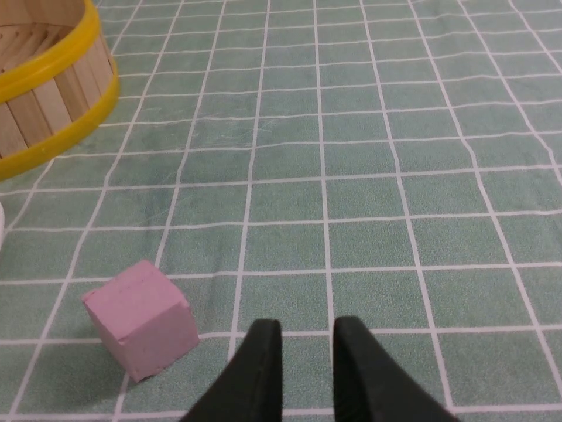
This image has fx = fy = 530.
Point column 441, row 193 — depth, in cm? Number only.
32.4

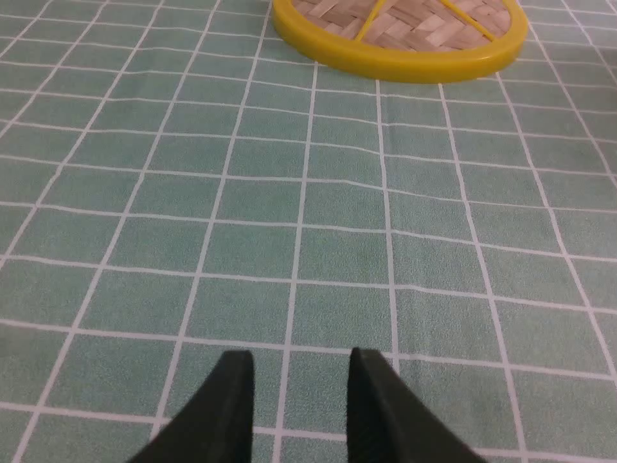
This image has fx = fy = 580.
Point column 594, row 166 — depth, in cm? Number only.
39.0

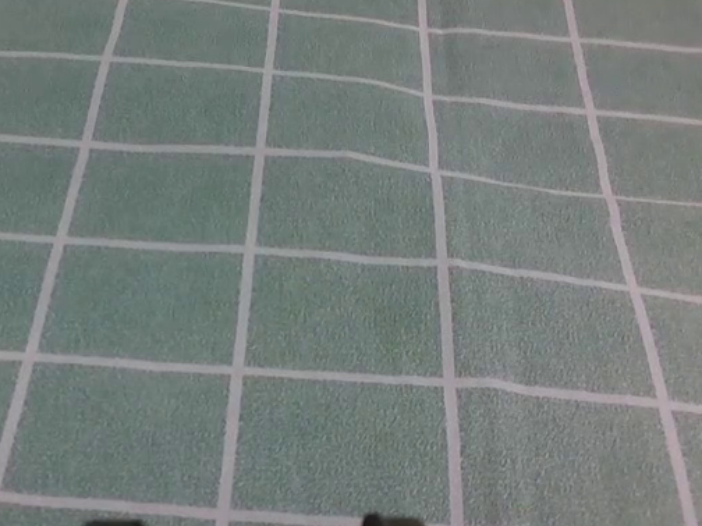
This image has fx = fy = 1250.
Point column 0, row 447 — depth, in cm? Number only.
26.5

